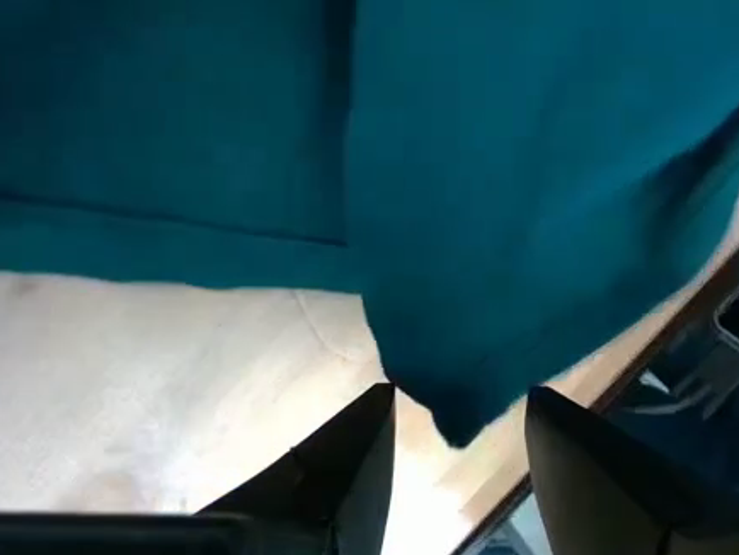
what depth is the towel seen at (445, 406) at
Report lengths in cm. Reply in plain English.
Close to 14 centimeters.
